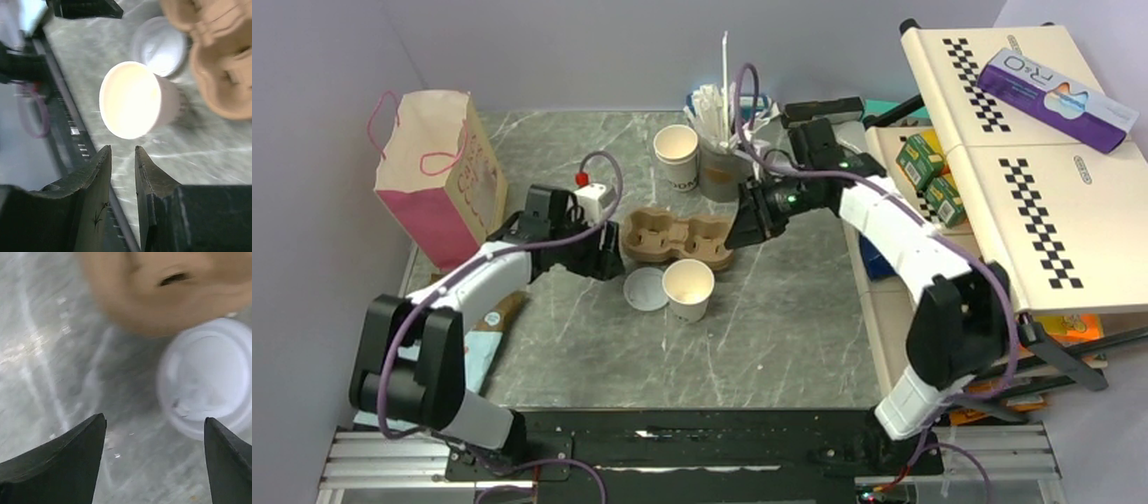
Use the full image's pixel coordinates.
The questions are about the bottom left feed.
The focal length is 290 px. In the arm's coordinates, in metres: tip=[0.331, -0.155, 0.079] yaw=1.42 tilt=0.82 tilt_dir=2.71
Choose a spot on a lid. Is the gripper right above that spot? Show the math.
Lid: at (213, 376)
Where the gripper would land: (130, 402)
Offset right in the picture ≈ 0.068 m
Offset up in the picture ≈ 0.020 m
Picture right, in the arm's axes = (cos(yaw), sin(yaw)) = (cos(1.42), sin(1.42)) = (0.150, 0.989)
Picture up, in the arm's axes = (-sin(yaw), cos(yaw)) = (-0.989, 0.150)
Move = offset right * picture right + offset up * picture up = 0.068 * (0.150, 0.989) + 0.020 * (-0.989, 0.150) = (-0.010, 0.070) m
Goal = tip + move = (0.331, -0.155) + (-0.010, 0.070) = (0.321, -0.085) m
Distance to move = sqrt((-0.010)^2 + 0.070^2) = 0.071 m
Lined up (within 0.02 m)? 0.071 >= 0.02, so no
